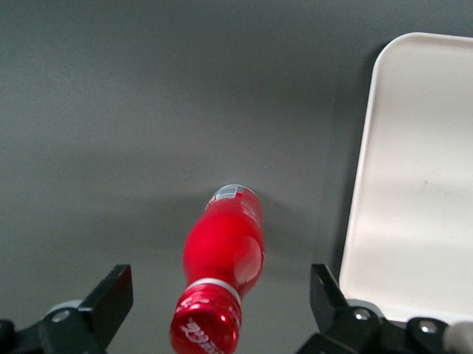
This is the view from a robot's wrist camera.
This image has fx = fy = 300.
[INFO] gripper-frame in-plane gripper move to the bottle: 0.3 cm to the right, then 0.8 cm up
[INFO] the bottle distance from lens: 15.2 cm
